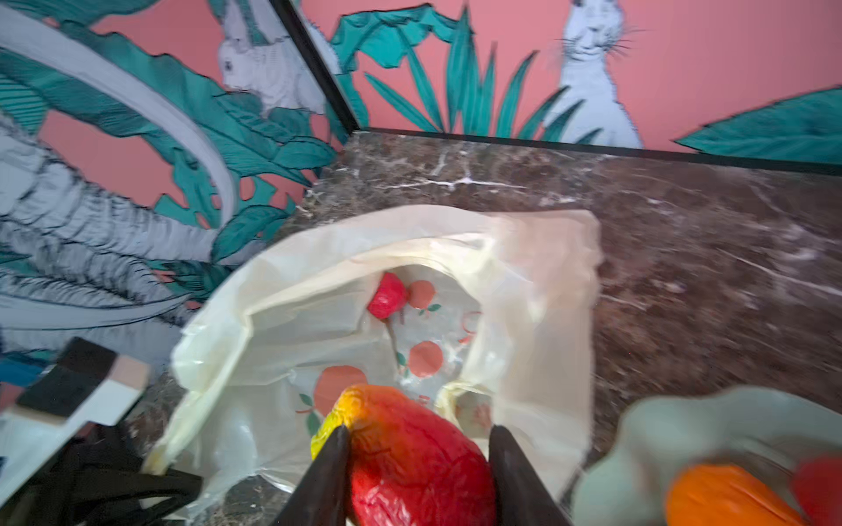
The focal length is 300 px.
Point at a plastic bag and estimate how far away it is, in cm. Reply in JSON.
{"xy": [276, 355], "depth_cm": 29.6}
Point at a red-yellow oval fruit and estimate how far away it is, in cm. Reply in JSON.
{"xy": [419, 472], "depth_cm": 7.5}
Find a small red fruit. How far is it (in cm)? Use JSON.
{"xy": [390, 296], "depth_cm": 39.3}
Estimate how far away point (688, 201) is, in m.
0.350
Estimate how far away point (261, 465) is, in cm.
25.1
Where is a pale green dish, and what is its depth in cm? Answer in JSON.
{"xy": [758, 428], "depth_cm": 21.5}
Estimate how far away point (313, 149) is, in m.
0.713
